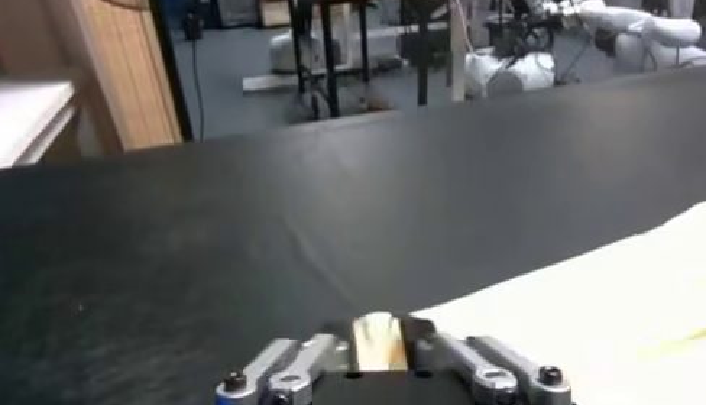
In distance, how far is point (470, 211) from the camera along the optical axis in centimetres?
41.1

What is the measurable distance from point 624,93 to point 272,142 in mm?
470

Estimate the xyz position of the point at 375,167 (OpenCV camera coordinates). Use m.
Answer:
(0.023, -0.036, 0.494)

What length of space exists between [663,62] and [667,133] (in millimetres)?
1604

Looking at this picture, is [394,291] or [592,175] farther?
[592,175]

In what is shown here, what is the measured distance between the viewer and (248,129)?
2876 millimetres

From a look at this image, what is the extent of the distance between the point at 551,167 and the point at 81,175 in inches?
19.65

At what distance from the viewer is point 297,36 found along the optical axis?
330.9 centimetres

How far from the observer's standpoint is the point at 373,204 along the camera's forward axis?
0.431 m

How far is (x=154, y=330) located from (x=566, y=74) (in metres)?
2.943

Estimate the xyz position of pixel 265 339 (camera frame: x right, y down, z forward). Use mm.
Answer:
(-55, 86, 296)

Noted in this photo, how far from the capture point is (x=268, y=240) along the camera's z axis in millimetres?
391

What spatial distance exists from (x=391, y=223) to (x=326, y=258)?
0.069 meters

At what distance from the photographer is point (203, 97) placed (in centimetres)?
348.9

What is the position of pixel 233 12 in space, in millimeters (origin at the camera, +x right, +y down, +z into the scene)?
(-1501, -2389, 6042)

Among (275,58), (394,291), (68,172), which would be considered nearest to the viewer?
(394,291)

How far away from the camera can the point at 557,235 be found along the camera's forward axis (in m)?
0.372

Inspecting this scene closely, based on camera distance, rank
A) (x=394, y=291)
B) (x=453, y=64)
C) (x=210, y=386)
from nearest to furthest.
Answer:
(x=210, y=386)
(x=394, y=291)
(x=453, y=64)

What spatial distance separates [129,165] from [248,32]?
5467 mm

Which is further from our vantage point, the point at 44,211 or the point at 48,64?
the point at 48,64

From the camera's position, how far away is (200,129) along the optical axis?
9.455ft

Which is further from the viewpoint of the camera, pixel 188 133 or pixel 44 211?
pixel 188 133

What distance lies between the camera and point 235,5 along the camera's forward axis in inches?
236.18
